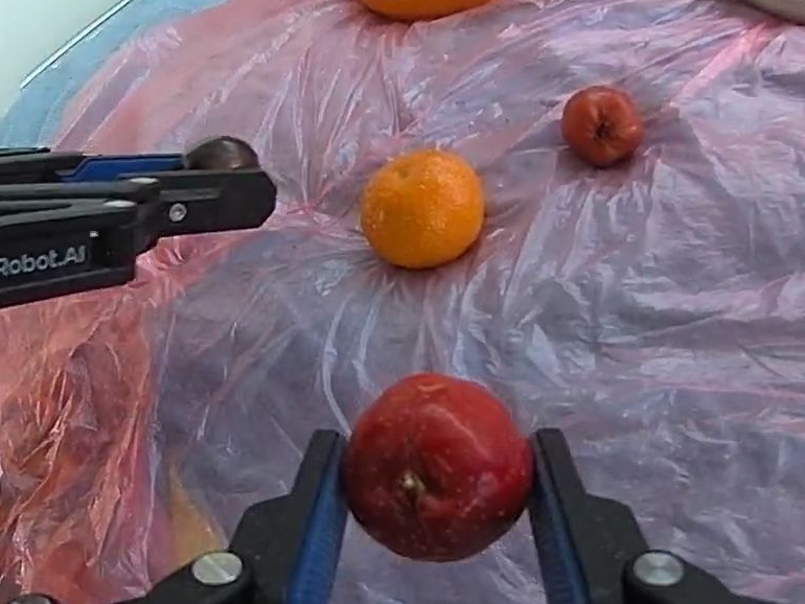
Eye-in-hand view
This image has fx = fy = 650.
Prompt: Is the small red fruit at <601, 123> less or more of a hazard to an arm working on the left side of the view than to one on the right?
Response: less

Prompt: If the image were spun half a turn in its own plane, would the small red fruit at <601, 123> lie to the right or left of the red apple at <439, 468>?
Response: left

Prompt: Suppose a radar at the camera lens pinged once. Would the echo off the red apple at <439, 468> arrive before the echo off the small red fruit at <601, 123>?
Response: yes

